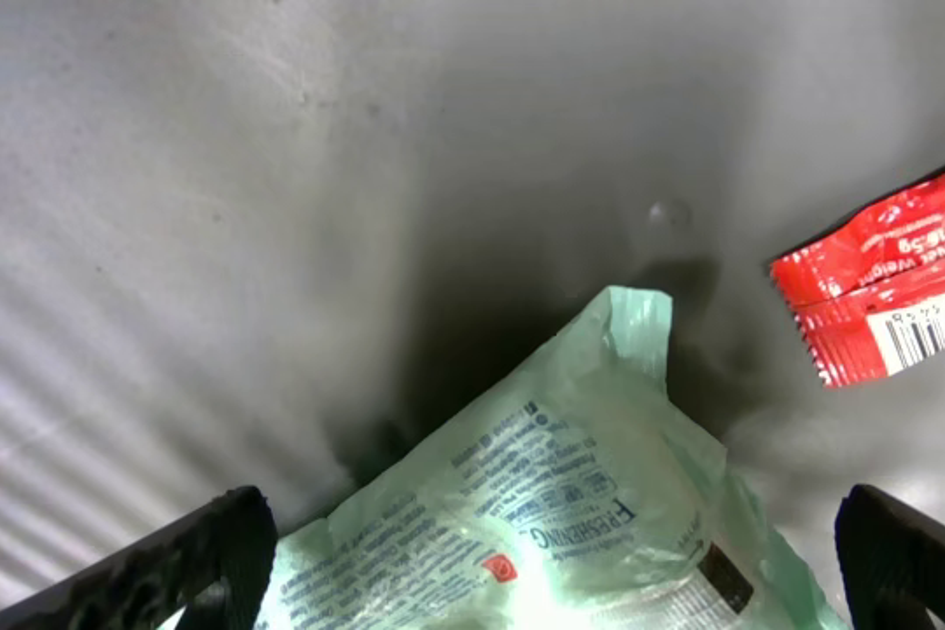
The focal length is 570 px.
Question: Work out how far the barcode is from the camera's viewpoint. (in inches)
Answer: 3.8

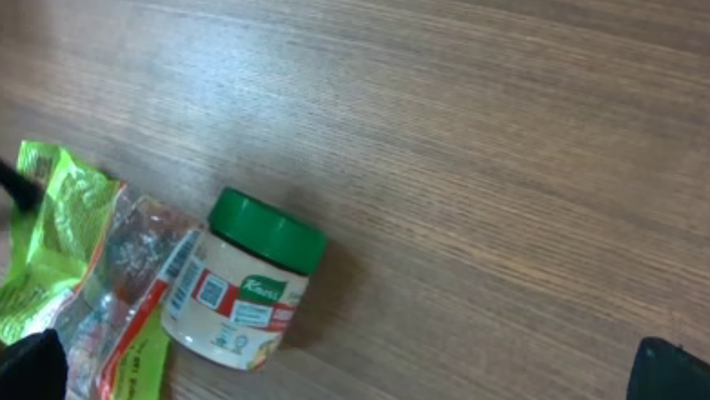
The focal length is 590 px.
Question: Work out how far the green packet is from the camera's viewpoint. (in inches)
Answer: 15.3

